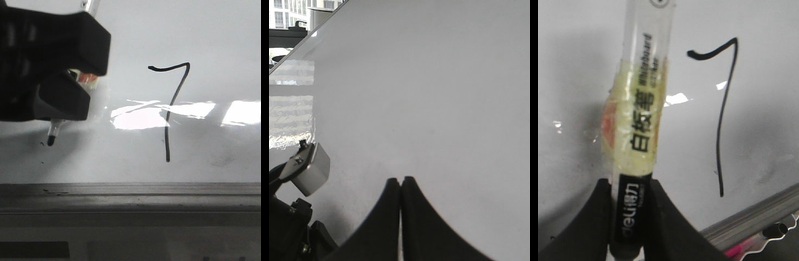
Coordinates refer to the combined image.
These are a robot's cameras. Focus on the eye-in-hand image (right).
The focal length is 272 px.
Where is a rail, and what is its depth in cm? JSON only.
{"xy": [762, 213], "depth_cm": 20.4}
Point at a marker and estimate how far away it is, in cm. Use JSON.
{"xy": [636, 122], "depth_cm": 8.6}
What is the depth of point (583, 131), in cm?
13.6
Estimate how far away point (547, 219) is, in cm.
13.4
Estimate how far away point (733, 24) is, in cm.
17.2
